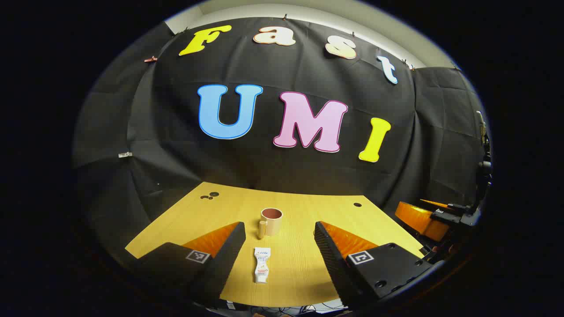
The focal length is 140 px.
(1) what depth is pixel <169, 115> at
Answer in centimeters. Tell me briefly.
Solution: About 56.5 centimeters.
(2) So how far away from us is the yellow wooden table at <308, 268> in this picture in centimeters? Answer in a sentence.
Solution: I'd say 31.2 centimeters.
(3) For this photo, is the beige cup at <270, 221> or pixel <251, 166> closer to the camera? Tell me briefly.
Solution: Looks like the beige cup at <270, 221>.
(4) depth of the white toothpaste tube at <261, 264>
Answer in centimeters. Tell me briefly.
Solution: 29.4 centimeters.
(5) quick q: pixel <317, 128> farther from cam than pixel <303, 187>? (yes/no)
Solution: No
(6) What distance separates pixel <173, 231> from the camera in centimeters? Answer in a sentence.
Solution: It's 34.0 centimeters away.
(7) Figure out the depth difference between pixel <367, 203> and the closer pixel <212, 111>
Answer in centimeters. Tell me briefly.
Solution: Roughly 18.5 centimeters farther from the camera.
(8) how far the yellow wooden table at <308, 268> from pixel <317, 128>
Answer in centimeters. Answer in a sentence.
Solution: That's roughly 67.7 centimeters.
